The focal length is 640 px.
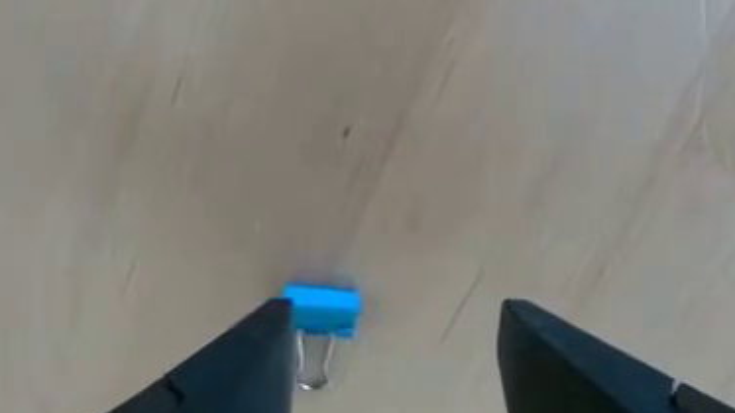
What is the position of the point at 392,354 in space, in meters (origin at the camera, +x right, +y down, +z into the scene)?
(0.005, 0.033, 0.141)

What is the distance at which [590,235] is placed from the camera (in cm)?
13.6

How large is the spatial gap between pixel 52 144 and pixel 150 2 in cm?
3.3

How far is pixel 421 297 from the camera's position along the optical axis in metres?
0.137

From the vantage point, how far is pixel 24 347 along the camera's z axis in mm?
131

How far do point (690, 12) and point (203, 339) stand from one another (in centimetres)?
11.8

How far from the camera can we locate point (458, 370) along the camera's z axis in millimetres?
143

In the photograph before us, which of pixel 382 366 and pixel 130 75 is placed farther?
pixel 382 366

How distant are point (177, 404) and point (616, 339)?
109 millimetres

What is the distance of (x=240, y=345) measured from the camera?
0.083 m

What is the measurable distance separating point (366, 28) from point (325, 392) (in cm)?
7.9

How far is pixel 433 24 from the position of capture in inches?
4.75

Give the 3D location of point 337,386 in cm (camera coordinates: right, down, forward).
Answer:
(-0.7, 4.0, 14.2)

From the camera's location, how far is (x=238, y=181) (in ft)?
0.412

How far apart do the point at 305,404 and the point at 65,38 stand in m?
0.090

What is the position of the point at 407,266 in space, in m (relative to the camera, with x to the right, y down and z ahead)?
(0.008, 0.013, 0.135)

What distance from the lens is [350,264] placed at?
5.24 inches

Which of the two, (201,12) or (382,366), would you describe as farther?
(382,366)

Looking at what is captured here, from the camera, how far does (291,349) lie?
0.092m

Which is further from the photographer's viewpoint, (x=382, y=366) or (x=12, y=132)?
(x=382, y=366)

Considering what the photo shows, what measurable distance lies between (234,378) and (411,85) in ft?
0.231
